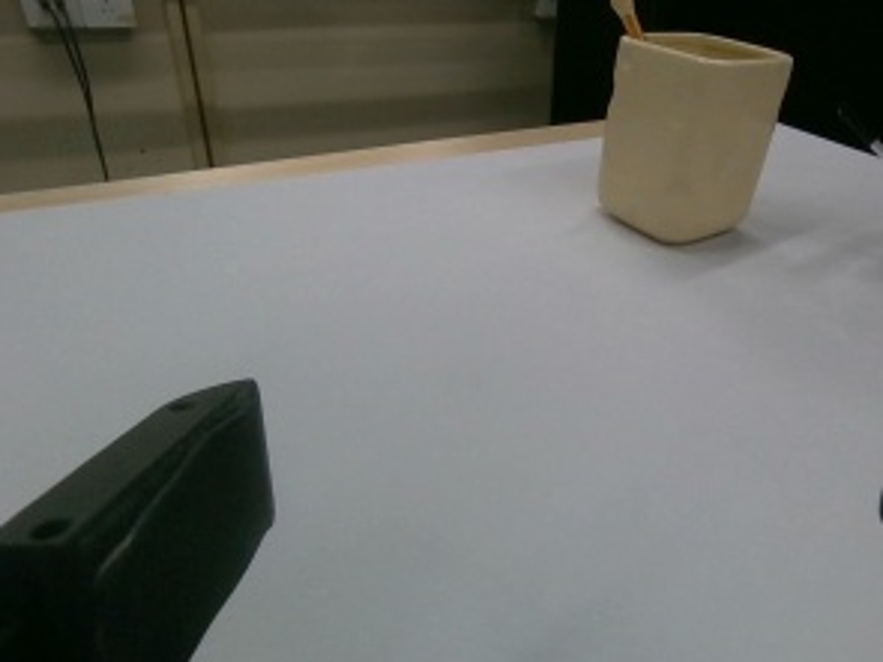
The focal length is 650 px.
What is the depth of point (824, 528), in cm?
22.6
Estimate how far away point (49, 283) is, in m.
0.314
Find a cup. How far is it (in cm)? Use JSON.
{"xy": [698, 82], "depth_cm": 35.0}
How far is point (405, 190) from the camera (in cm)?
44.9
